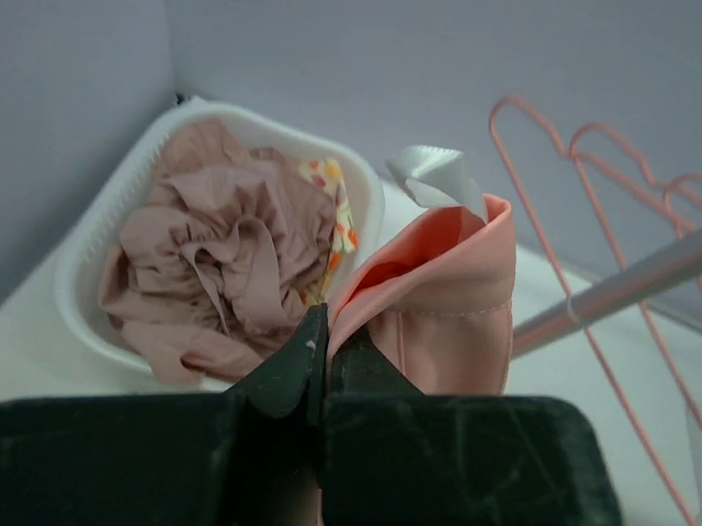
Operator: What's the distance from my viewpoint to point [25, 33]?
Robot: Close to 42.1 centimetres.
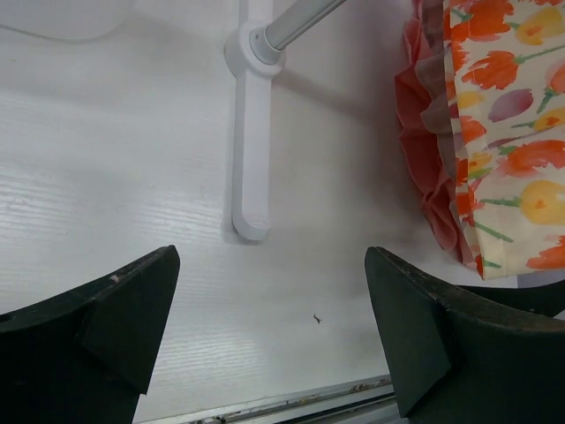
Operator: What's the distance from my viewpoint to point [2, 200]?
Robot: Close to 22.1 centimetres.
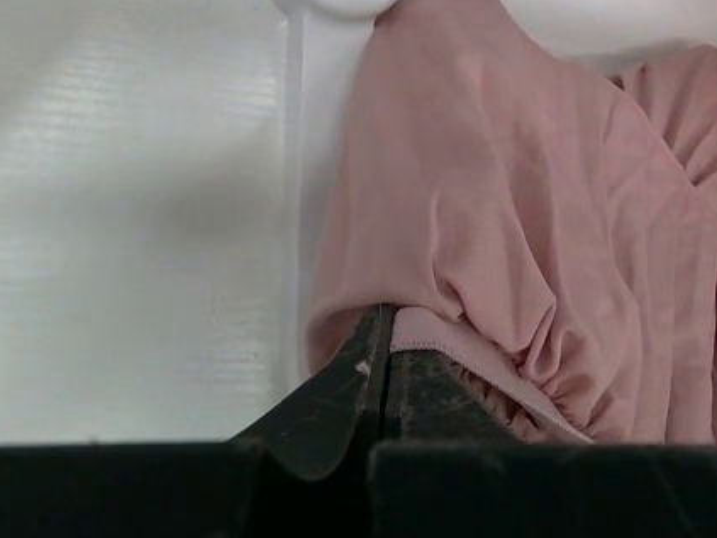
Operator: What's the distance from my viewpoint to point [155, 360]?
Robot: Close to 26.9 centimetres.
